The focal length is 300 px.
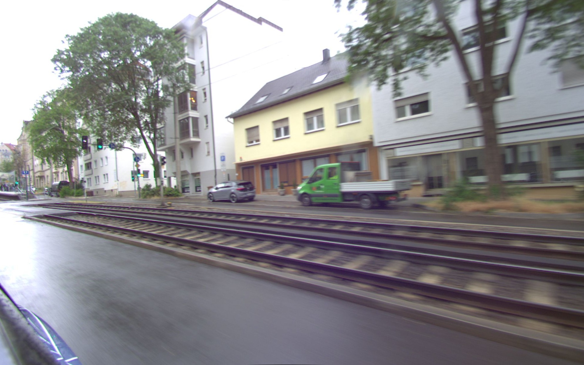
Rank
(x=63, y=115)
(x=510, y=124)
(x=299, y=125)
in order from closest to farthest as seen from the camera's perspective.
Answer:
1. (x=510, y=124)
2. (x=299, y=125)
3. (x=63, y=115)

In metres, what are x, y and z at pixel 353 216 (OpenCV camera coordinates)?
(2.59, 1.33, 11.91)

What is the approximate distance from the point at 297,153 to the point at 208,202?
27.6ft

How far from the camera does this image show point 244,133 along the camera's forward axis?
27.2 meters

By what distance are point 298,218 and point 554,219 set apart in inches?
332

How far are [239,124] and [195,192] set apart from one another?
10327 mm

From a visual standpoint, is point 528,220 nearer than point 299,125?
Yes

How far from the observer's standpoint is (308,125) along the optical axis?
23.3 metres

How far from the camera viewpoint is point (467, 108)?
1539 centimetres

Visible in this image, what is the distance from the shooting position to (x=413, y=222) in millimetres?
9108

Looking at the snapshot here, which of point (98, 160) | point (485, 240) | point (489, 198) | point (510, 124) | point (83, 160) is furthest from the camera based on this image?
point (83, 160)

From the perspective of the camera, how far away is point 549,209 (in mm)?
10311

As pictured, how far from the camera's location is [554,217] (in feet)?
32.7

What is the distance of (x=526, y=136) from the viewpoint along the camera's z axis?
45.8 ft

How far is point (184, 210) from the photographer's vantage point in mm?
16680

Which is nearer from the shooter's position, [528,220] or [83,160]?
[528,220]

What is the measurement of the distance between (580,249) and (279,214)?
947 centimetres

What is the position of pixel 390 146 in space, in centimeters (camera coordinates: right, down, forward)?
(618, -205, 1817)

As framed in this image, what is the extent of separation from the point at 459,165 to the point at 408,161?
5608 mm

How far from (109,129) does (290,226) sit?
27.3 metres

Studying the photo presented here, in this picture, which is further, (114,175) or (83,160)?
(83,160)

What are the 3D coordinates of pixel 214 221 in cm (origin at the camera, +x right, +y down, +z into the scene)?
(-278, 147, 1152)

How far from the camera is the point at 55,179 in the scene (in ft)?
237
